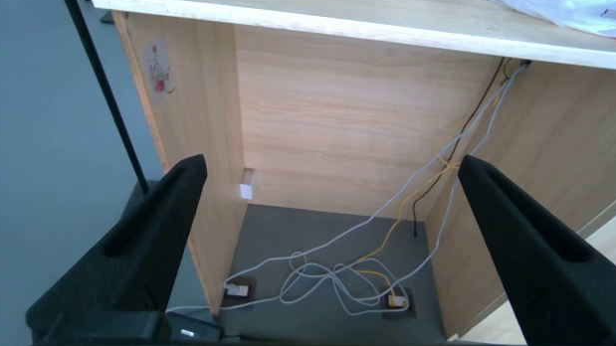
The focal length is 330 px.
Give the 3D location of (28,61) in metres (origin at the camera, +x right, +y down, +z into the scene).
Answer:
(-1.531, -0.614, 1.792)

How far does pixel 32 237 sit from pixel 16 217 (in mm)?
128

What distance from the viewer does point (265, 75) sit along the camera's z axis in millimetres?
941

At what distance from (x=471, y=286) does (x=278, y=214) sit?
73.7cm

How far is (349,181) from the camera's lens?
123.6 cm

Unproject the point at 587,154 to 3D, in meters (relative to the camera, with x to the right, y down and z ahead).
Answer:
(0.534, -0.035, 0.612)

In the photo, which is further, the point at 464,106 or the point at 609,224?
the point at 464,106

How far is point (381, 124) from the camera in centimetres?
103.9

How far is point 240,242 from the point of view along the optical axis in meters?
1.242

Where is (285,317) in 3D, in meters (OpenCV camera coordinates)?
(-0.076, 0.482, 1.080)

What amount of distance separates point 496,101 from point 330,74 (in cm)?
46.8

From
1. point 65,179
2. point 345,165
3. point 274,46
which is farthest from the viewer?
point 65,179

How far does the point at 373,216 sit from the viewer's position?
4.411 feet

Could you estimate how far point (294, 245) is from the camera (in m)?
1.252

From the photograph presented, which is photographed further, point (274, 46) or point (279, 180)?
point (279, 180)

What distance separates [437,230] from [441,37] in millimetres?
1019

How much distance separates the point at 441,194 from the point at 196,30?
988mm

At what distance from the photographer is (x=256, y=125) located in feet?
3.533

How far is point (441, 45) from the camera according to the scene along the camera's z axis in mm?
330

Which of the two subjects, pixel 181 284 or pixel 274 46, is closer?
pixel 274 46

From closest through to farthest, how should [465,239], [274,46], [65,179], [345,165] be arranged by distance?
[274,46], [465,239], [345,165], [65,179]

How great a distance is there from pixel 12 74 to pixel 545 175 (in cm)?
236.8

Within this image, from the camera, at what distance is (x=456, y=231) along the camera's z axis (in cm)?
107.0
